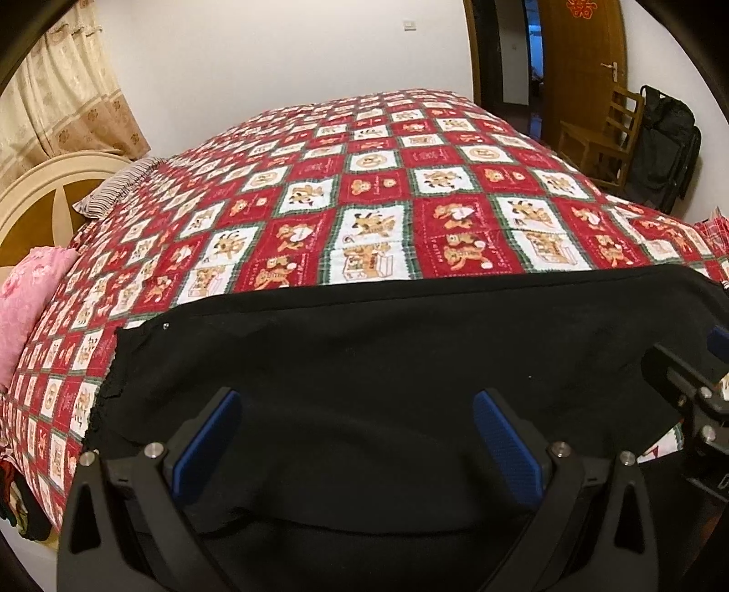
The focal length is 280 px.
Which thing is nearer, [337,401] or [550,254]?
[337,401]

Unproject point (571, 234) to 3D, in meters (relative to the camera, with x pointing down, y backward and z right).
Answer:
(-0.087, -0.241, 0.247)

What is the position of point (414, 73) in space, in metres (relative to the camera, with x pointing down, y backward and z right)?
(-1.743, -1.463, 0.430)

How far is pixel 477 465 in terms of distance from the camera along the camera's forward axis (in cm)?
13.2

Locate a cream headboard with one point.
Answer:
[41,191]

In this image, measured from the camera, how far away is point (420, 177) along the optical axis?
0.360 metres

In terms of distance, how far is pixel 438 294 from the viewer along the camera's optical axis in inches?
8.67

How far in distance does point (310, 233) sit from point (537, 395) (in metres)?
0.284

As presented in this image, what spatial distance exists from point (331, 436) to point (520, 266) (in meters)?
0.217

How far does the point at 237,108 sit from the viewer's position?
1.505 meters

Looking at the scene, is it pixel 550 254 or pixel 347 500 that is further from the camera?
pixel 550 254

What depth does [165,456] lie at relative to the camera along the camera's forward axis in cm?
6.1

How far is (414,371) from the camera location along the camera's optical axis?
0.183 metres

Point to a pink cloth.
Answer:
(28, 301)

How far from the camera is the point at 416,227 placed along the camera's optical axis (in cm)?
28.8

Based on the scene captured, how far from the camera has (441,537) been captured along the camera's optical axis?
10.8 centimetres

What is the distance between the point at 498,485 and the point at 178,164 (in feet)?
4.608

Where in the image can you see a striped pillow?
(119,191)

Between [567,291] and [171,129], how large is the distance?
2.477 metres

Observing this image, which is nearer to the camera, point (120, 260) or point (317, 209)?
point (317, 209)
